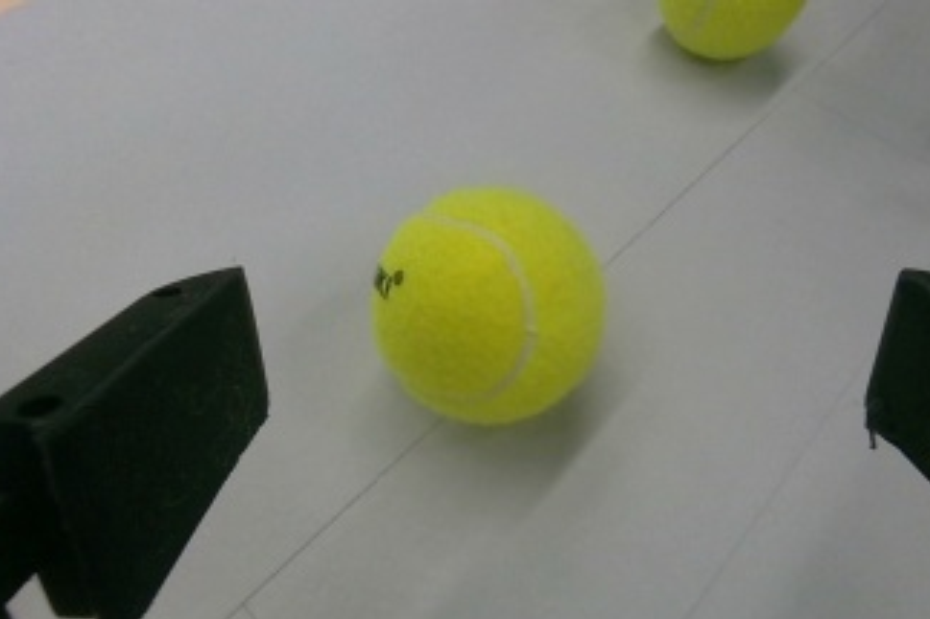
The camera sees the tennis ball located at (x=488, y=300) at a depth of 150 mm.
